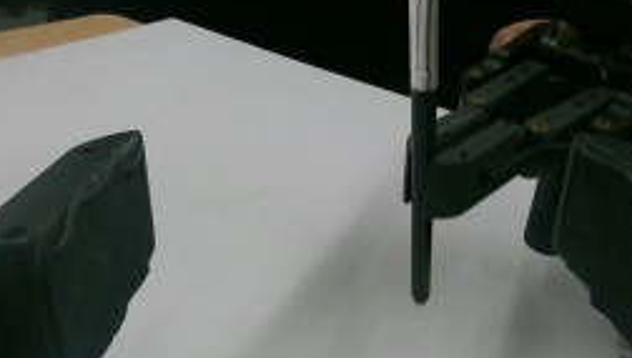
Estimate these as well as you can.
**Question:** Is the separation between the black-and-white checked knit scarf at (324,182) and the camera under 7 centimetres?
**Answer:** I can't spot any black-and-white checked knit scarf.

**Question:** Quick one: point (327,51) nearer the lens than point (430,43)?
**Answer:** No

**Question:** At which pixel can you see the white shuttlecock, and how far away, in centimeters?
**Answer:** The camera can't see the white shuttlecock from here.

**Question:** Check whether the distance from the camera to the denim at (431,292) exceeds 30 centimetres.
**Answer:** I can't find the denim in this picture.

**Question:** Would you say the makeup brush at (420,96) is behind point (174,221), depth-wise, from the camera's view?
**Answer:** No

